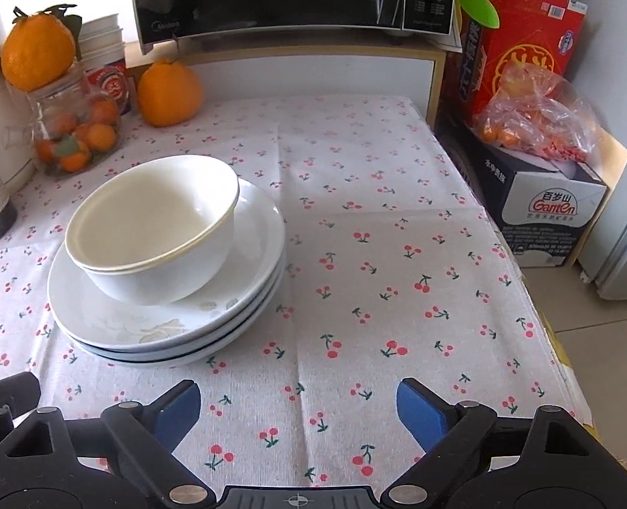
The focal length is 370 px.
Q: What's the camera depth reading for point (72, 444)? Report lengths in cm.
A: 5.9 cm.
Q: Depth to point (3, 279), please. Report lengths in cm.
A: 27.7 cm.
Q: Camera-to-point (489, 242) range? Report lengths in cm.
A: 31.1 cm.
